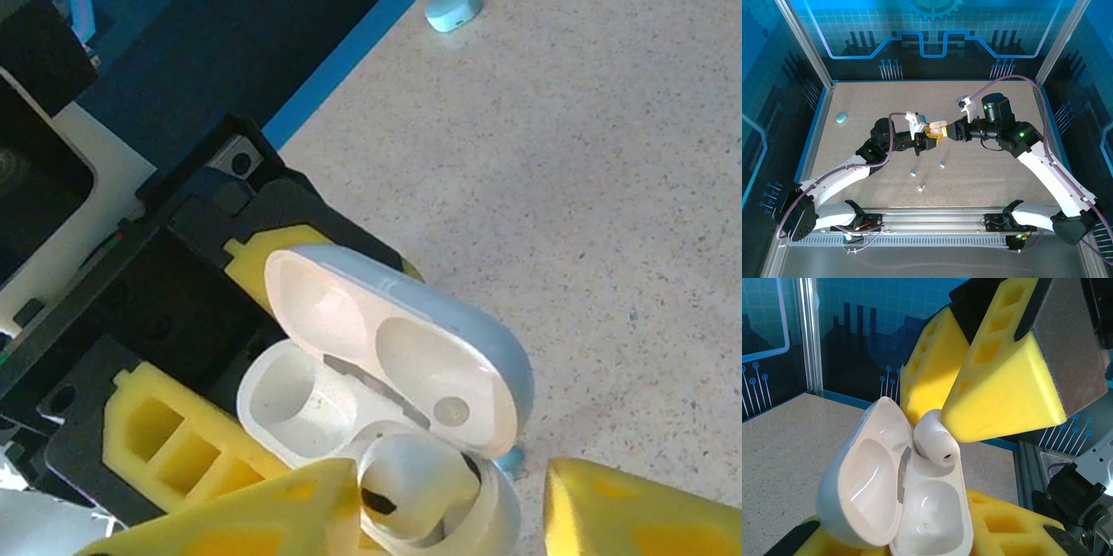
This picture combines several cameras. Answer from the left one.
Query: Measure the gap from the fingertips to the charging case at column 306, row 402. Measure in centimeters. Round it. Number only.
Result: 4
